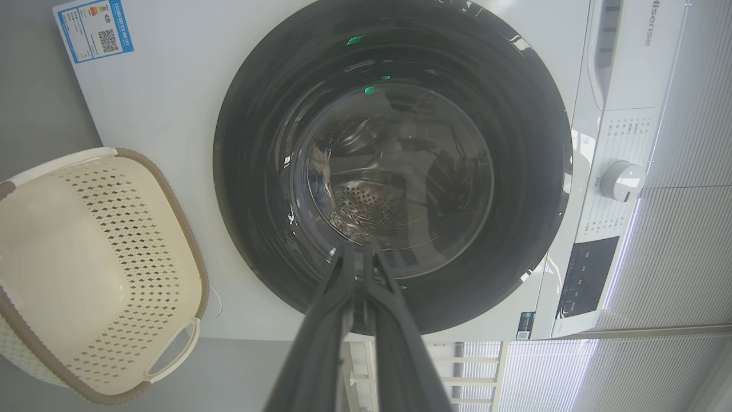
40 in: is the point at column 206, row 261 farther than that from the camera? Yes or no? no
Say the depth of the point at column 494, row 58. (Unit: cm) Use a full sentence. From the viewpoint of this photo, the point at column 494, row 58 is 29.8 cm away.
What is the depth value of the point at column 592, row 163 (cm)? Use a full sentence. From the lens, the point at column 592, row 163 is about 35.5 cm away.
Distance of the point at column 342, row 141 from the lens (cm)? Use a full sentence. The camera sees the point at column 342, row 141 at a depth of 39.5 cm.
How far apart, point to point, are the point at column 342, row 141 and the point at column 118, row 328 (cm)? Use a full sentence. As the crow flies, the point at column 342, row 141 to the point at column 118, row 328 is 43.8 cm.
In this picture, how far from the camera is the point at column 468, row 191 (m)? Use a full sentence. The z-distance from the camera to the point at column 468, row 191 is 0.392 m.
